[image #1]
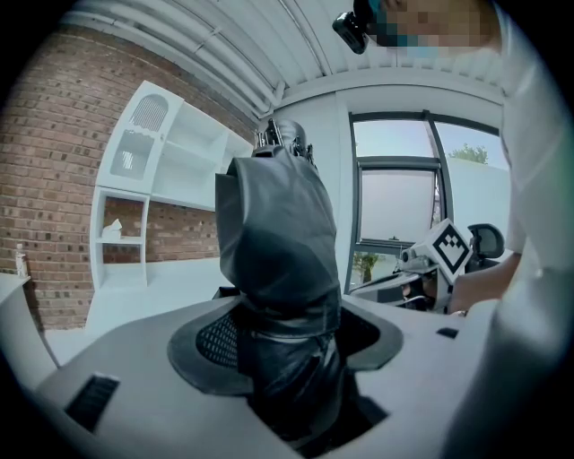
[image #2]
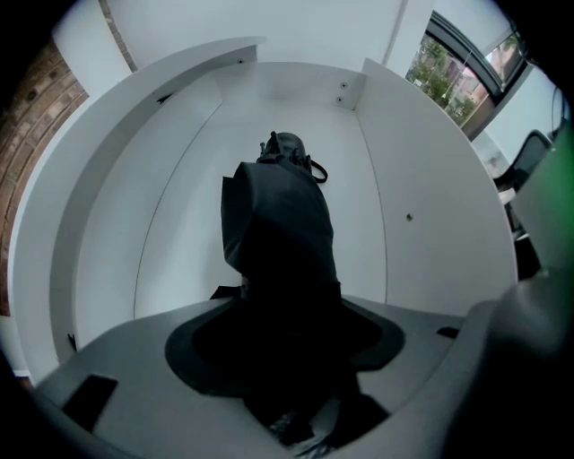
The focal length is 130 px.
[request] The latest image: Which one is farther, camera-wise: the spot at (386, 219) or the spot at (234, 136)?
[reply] spot at (234, 136)
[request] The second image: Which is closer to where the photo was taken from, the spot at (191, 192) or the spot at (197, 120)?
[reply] spot at (191, 192)
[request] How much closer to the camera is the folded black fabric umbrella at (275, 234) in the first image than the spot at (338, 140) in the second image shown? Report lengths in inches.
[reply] 4.1
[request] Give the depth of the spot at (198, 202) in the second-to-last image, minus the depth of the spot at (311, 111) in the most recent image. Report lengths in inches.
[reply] 23.8
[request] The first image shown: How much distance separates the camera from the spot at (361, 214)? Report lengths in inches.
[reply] 48.2
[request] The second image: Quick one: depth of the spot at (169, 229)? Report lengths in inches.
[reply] 5.0
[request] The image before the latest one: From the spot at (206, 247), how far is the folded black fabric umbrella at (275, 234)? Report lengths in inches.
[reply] 53.4
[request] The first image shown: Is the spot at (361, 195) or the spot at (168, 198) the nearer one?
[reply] spot at (168, 198)
